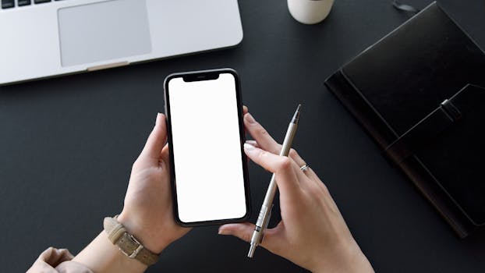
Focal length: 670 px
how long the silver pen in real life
14.8 cm.
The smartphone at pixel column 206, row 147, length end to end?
14.6 cm.
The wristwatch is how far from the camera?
63.1 cm.
